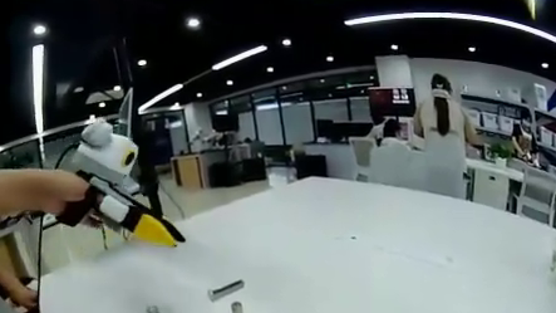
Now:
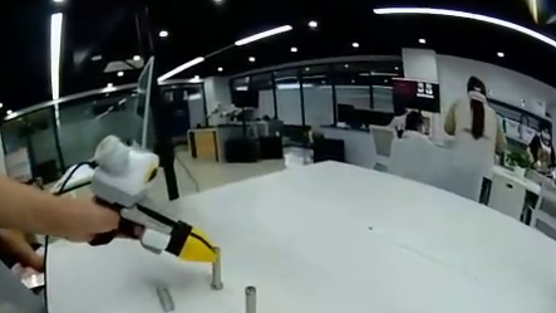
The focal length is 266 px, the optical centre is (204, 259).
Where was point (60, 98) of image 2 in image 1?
[45, 131]
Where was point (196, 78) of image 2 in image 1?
[176, 105]
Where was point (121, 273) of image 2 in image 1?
[112, 300]
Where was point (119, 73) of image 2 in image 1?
[101, 104]
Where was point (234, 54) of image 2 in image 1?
[212, 79]
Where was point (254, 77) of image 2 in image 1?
[232, 100]
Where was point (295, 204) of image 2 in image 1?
[278, 221]
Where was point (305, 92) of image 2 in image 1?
[284, 111]
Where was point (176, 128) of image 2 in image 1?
[159, 157]
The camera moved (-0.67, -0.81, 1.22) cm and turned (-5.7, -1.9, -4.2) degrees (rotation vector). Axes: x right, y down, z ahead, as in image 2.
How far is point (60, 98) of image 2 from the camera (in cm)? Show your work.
In image 1: (45, 131)
Lens distortion: too large to triangulate
Estimated depth ≈ 421.0 cm
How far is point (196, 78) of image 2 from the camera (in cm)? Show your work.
In image 1: (176, 105)
Lens distortion: too large to triangulate
Estimated depth ≈ 493.7 cm
